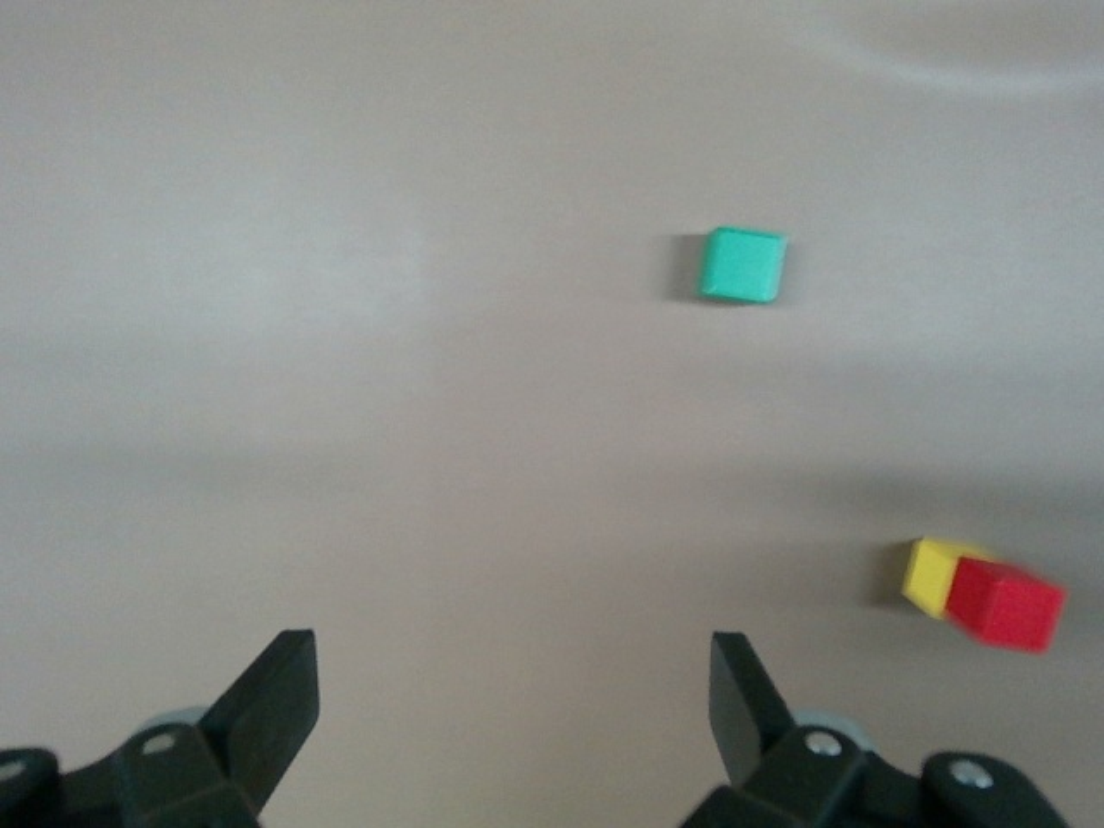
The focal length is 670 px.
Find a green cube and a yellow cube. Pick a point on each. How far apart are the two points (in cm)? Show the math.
Green cube: pixel (742, 263), depth ≈ 48.1 cm
Yellow cube: pixel (934, 561), depth ≈ 53.9 cm
Gap across the image ≈ 28.6 cm
Depth gap = 53.9 - 48.1 = 5.8 cm
Straight-line distance = √(gap across the image² + depth gap²) = √(28.6² + 5.8²) = 29.2 cm
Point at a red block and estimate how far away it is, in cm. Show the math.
Pixel: (997, 602)
Opposite edges: (990, 644), (1016, 567)
Apparent span = √((1016 - 990)² + (644 - 567)²) = 81 px
Physical span ≈ 5.9 cm
Depth = focal length × physical span / apparent span = 670 × 5.9 / 81 = 48.8 cm
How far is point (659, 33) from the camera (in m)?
0.504
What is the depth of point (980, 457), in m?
0.548
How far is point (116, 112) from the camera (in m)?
0.527
